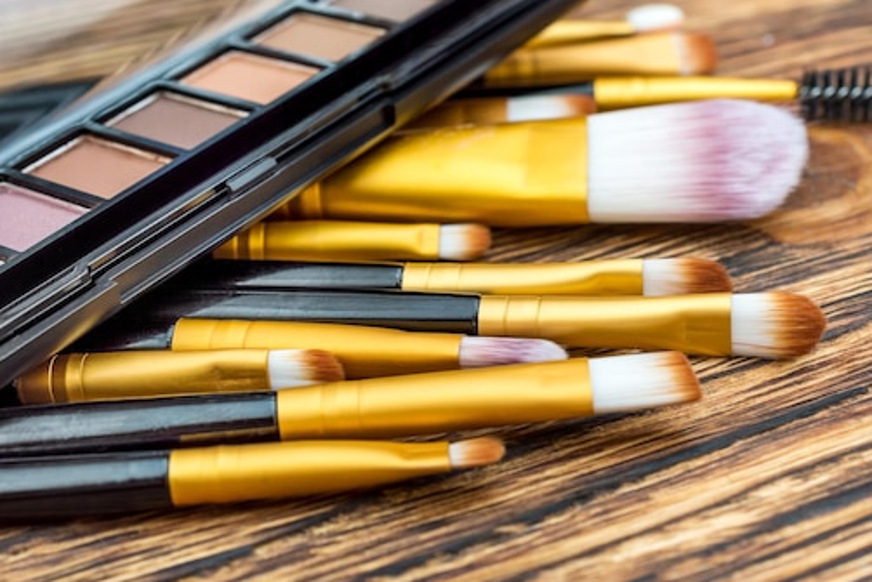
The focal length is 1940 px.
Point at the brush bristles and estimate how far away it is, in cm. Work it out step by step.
Location: (693, 162)
Opposite edges: (587, 172), (806, 152)
Apparent size = √((806 - 587)² + (172 - 152)²) = 220 px
True size ≈ 3.0 cm
Distance from the camera = focal length · true size / apparent size = 1940 · 3.0 / 220 = 26.5 cm
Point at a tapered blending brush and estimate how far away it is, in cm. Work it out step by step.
Location: (501, 320)
Opposite edges: (84, 336), (824, 325)
Apparent size = √((824 - 84)² + (336 - 325)²) = 740 px
True size ≈ 9.6 cm
Distance from the camera = focal length · true size / apparent size = 1940 · 9.6 / 740 = 25.2 cm
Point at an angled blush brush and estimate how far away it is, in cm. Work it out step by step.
Location: (579, 169)
Opposite edges: (282, 211), (803, 153)
Apparent size = √((803 - 282)² + (211 - 153)²) = 524 px
True size ≈ 7.4 cm
Distance from the camera = focal length · true size / apparent size = 1940 · 7.4 / 524 = 27.4 cm
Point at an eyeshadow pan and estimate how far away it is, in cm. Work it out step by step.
Location: (96, 165)
Opposite edges: (26, 167), (169, 160)
Apparent size = √((169 - 26)² + (167 - 160)²) = 143 px
True size ≈ 2.0 cm
Distance from the camera = focal length · true size / apparent size = 1940 · 2.0 / 143 = 27.1 cm
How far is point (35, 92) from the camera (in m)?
0.293
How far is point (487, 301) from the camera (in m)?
0.252
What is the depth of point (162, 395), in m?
0.244
